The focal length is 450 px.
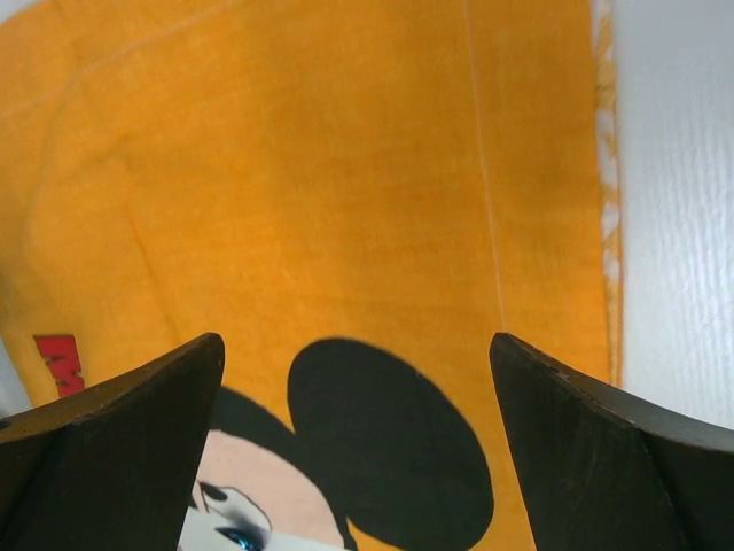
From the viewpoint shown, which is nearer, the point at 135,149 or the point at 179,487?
the point at 179,487

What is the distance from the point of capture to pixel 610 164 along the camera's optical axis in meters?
0.183

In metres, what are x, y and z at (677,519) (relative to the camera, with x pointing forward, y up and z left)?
(0.064, -0.034, -0.044)

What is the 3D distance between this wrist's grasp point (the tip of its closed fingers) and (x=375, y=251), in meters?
0.099

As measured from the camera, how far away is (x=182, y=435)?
0.380ft

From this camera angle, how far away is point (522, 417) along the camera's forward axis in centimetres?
12.2

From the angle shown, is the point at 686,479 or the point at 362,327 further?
the point at 362,327

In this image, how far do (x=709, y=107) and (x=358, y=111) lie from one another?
0.469ft

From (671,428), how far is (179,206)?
287mm

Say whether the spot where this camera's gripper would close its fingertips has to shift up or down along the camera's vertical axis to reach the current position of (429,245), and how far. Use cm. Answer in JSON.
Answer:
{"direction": "up", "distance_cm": 3.7}

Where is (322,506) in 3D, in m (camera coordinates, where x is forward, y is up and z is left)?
(0.334, -0.170, 0.033)

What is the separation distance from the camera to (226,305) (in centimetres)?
30.4

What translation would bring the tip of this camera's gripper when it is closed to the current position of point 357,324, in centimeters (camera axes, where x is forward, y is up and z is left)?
(11.3, -0.6, 0.2)

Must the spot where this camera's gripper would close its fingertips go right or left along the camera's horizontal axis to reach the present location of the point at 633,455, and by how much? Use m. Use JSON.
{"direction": "right", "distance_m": 0.047}

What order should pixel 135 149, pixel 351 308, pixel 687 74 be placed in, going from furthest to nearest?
1. pixel 135 149
2. pixel 351 308
3. pixel 687 74

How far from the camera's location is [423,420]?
266mm

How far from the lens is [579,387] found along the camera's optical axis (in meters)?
0.098

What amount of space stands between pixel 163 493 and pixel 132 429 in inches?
0.95

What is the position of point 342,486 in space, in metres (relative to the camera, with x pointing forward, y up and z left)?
(0.316, -0.146, 0.017)

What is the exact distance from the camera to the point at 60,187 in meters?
0.340

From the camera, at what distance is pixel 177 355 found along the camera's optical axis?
0.119 meters

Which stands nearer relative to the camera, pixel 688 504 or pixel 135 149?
pixel 688 504

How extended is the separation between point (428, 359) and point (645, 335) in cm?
10.5

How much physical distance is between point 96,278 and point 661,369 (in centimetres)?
38.5

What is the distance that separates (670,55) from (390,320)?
0.169 meters

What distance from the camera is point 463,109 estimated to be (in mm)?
199

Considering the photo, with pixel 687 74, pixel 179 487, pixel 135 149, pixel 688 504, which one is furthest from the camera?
pixel 135 149
